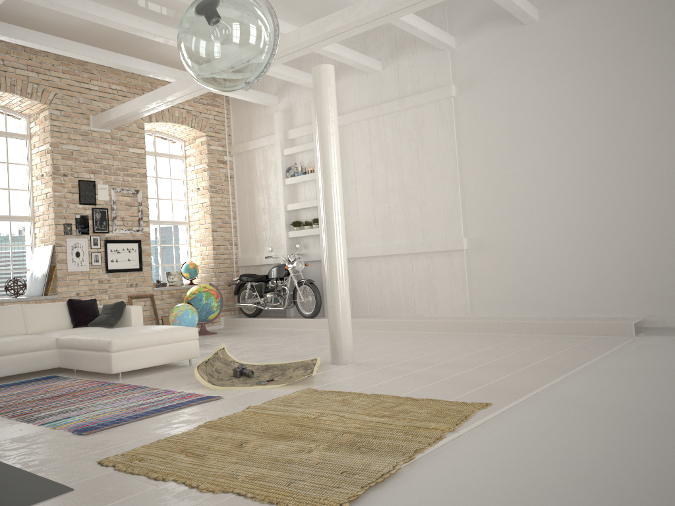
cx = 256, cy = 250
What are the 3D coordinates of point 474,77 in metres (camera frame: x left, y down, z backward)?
(-3.11, -2.47, -8.40)

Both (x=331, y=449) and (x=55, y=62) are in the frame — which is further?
(x=55, y=62)

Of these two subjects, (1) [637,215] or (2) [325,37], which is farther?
(1) [637,215]

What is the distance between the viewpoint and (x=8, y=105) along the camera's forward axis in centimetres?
904

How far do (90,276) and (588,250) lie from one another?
23.1 feet

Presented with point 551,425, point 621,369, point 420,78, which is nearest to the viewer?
point 551,425

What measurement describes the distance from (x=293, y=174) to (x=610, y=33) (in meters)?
5.18

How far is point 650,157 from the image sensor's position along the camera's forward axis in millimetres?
6952

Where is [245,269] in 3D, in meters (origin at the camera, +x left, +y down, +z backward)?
(0.22, 0.39, -11.58)

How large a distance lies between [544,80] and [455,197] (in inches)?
75.5

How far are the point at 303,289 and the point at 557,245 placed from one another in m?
4.31

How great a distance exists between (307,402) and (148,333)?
2383 mm

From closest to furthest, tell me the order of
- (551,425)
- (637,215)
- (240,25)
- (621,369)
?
(240,25) → (551,425) → (621,369) → (637,215)

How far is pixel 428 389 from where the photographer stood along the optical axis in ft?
14.9

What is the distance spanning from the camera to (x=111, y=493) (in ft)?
8.92

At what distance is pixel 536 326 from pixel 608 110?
9.22 feet

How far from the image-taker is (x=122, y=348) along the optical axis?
19.3 feet

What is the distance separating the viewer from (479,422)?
3.55 meters

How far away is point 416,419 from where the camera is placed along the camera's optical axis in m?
3.67

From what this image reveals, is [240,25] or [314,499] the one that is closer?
[314,499]

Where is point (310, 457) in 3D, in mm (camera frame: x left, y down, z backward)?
(-281, 1076, -3043)

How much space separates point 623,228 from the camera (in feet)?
23.5

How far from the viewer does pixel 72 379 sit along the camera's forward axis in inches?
240
